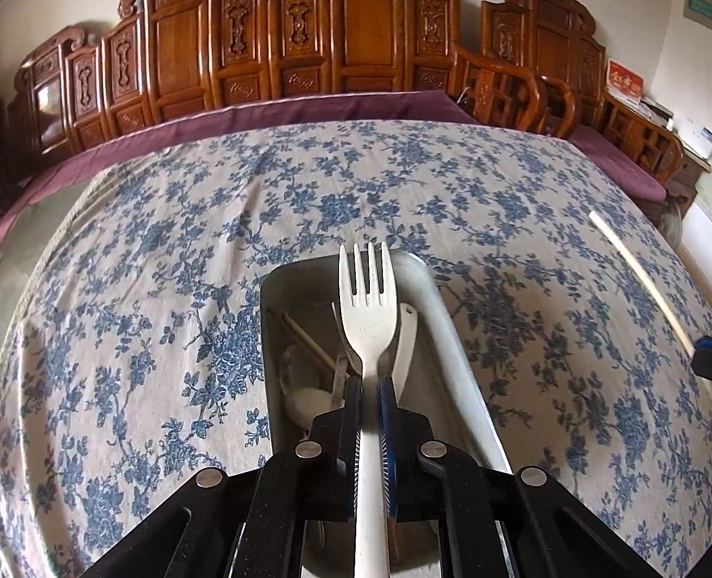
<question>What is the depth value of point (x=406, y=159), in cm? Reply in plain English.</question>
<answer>The depth of point (x=406, y=159) is 45.6 centimetres.</answer>
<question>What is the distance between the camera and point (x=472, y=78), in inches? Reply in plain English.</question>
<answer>Point (x=472, y=78) lies at roughly 35.2 inches from the camera.</answer>
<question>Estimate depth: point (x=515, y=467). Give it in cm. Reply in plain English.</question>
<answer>The distance from the camera to point (x=515, y=467) is 18.8 centimetres.</answer>
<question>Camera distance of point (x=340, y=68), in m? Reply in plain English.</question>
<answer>Point (x=340, y=68) sits 0.981 metres from the camera.</answer>
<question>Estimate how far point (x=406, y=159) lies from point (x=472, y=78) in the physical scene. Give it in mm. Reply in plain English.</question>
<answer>A straight line from point (x=472, y=78) to point (x=406, y=159) would be 772 millimetres long.</answer>
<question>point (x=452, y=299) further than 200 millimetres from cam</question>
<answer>Yep.</answer>
